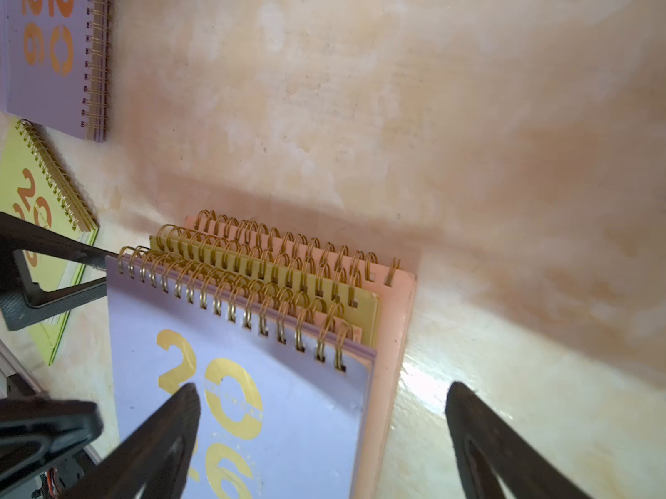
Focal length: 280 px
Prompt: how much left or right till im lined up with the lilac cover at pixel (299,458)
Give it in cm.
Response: left: 0.9 cm

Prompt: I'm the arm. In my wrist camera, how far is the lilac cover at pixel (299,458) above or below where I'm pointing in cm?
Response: down: 4.1 cm

